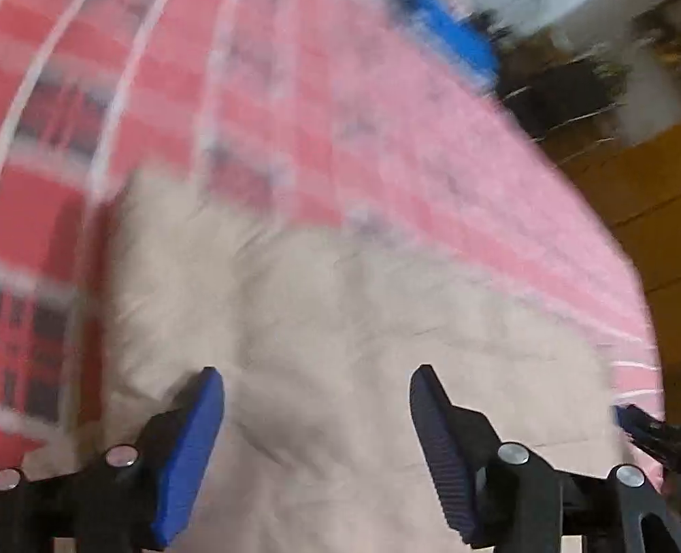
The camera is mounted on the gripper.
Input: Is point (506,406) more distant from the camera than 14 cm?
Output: Yes
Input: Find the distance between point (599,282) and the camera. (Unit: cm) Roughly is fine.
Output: 53 cm, roughly.
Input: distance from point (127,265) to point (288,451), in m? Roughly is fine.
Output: About 0.08 m apart.
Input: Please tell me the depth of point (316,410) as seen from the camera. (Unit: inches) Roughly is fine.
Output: The camera is 6 in from point (316,410).
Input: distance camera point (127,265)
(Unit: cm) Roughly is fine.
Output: The depth is 12 cm.
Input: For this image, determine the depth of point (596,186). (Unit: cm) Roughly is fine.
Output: I'd estimate 167 cm.
